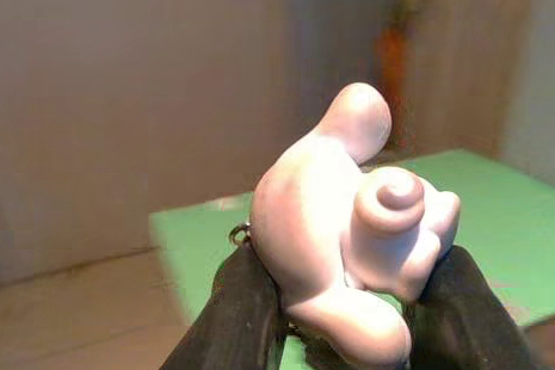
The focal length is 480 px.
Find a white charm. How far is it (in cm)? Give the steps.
Location: (339, 230)
Edge pixels: (281, 155), (421, 288)
Span in the image = sqrt((421 - 281)^2 + (288 - 155)^2) = 193 px
True span: about 3.4 cm
Distance = focal length * true span / span in the image = 480 * 3.4 / 193 = 8.5 cm
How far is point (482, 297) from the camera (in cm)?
7.2
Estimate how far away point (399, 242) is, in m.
0.076
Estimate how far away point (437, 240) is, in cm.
7.8
